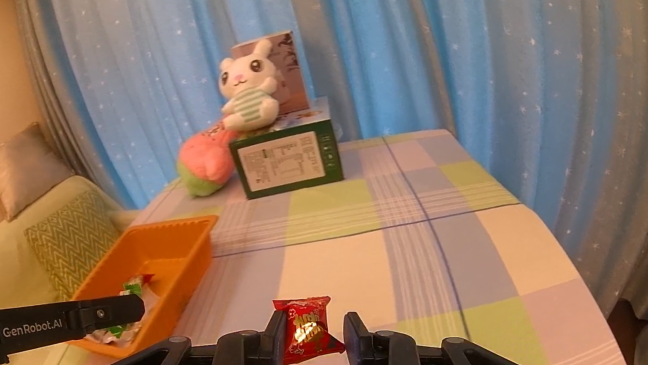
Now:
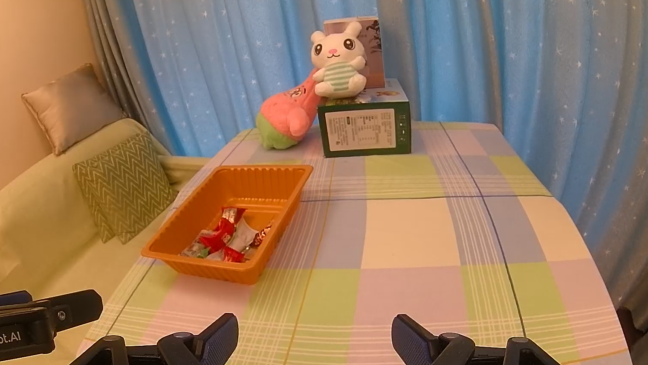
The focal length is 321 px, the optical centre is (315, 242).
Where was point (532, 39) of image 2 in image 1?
[475, 23]
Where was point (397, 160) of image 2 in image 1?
[327, 191]
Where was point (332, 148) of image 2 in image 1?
[253, 188]
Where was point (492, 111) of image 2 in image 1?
[441, 114]
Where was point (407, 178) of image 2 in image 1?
[336, 211]
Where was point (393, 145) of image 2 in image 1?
[321, 173]
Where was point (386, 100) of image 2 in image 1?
[303, 123]
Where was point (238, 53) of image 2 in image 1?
[167, 95]
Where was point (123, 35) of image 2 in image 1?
[62, 90]
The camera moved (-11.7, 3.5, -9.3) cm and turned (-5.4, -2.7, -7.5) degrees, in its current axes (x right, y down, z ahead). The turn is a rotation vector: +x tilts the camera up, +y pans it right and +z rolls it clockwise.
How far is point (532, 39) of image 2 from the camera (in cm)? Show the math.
Match in image 1: (475, 23)
Lens distortion: too large to triangulate
Estimated depth ≈ 61.8 cm
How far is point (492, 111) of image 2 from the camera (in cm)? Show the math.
Match in image 1: (441, 114)
Lens distortion: too large to triangulate
Estimated depth ≈ 78.6 cm
